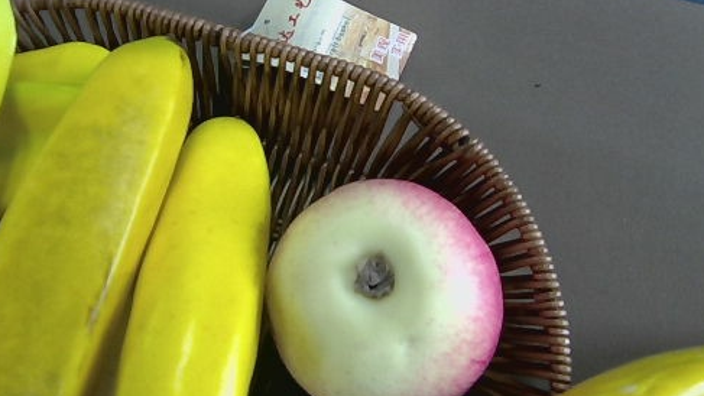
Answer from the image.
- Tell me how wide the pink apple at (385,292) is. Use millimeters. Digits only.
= 79
